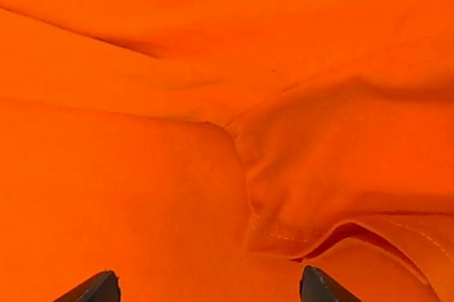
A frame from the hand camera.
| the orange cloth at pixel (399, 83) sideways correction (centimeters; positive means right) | 8.2 |
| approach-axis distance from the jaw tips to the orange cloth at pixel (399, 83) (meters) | 0.104 |
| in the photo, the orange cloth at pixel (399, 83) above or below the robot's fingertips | above |
